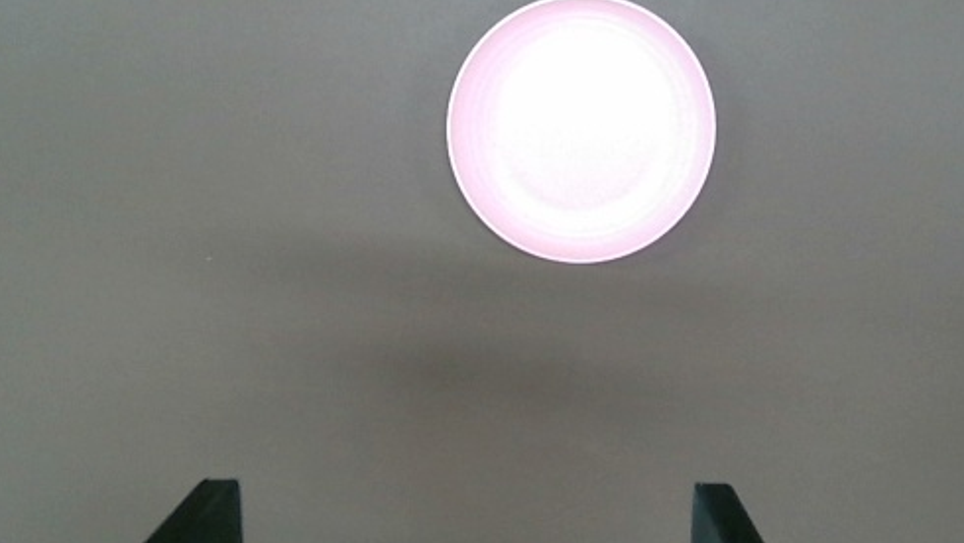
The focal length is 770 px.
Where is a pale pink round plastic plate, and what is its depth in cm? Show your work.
Pixel: (579, 122)
Edge pixels: (487, 33), (676, 223)
Apparent size = √((676 − 487)² + (223 − 33)²) = 268 px
Physical size ≈ 19.9 cm
Distance from the camera = focal length × physical size / apparent size = 770 × 19.9 / 268 = 57.2 cm
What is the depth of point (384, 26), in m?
0.574
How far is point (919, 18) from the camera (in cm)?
56.3
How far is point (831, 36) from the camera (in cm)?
56.7
